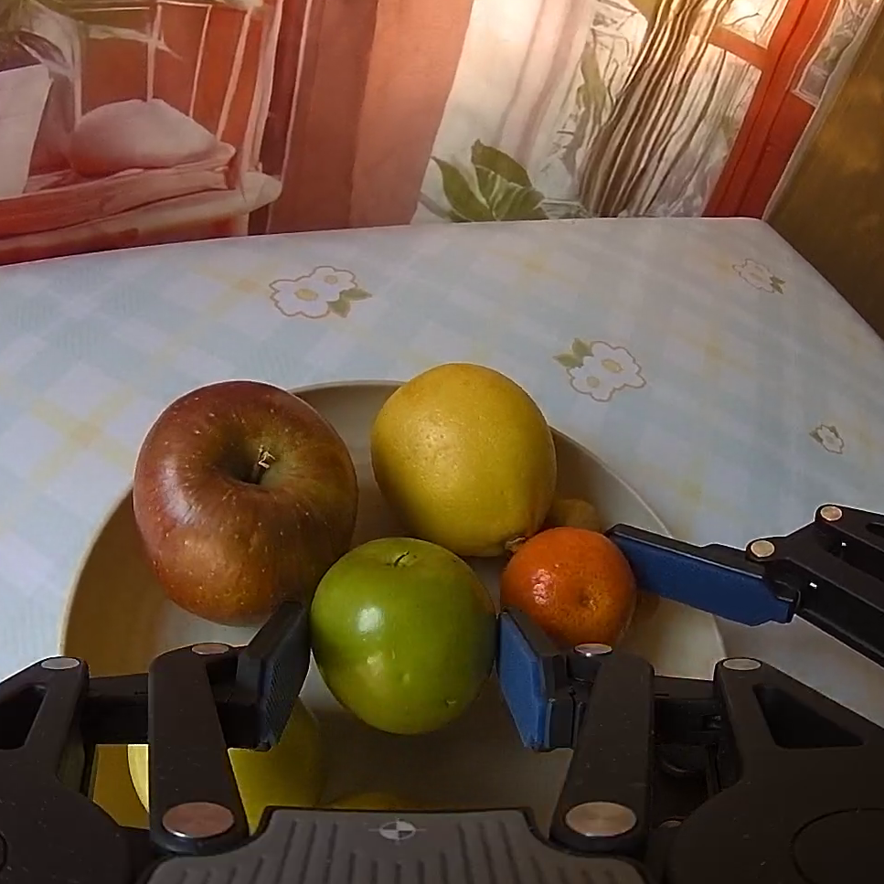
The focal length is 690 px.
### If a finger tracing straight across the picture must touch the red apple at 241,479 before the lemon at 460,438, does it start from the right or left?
Left

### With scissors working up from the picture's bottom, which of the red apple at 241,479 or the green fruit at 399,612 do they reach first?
The green fruit

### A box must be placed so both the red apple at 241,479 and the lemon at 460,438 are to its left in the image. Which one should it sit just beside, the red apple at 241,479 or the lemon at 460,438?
The lemon

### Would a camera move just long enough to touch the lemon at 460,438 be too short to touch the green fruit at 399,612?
No

